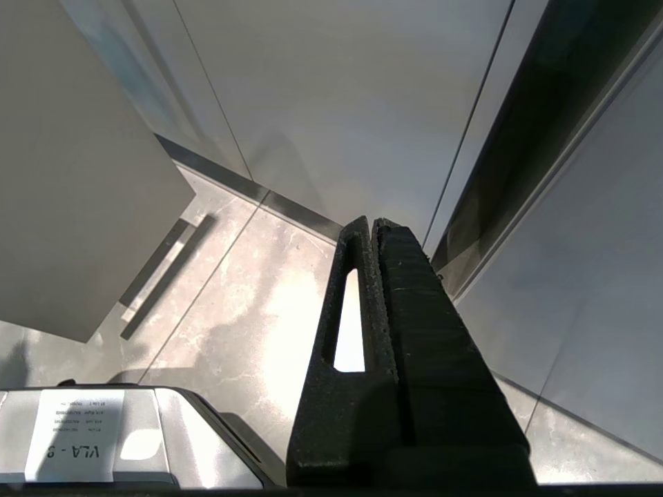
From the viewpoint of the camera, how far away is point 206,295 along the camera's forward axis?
0.84 metres

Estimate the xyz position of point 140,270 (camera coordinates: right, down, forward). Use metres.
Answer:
(-0.374, 0.044, 0.865)

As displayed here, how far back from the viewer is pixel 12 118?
0.45 m

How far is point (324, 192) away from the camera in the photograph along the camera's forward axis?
67.4 centimetres

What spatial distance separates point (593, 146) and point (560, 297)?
231 mm

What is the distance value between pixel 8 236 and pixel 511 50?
562mm

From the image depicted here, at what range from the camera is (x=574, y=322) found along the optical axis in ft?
1.49

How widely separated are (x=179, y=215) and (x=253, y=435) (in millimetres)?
416

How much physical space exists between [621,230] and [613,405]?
0.46m

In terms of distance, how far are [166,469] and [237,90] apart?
0.45 metres

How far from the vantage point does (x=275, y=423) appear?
0.76 meters

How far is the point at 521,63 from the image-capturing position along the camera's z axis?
296mm

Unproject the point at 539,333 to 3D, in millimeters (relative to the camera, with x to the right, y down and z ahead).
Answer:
(250, 103, 529)

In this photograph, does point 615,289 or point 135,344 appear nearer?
point 615,289

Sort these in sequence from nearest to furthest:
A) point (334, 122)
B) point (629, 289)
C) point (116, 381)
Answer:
point (629, 289) < point (334, 122) < point (116, 381)

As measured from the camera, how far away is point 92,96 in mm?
518

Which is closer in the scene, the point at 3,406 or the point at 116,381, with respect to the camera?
the point at 3,406

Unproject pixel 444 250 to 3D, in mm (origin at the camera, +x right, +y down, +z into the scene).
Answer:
(161, 3, 636)

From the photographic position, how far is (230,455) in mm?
502

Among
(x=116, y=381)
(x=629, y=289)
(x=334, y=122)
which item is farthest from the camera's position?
(x=116, y=381)

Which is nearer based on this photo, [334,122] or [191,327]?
[334,122]

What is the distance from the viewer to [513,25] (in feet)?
0.90

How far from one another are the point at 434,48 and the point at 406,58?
0.094 feet
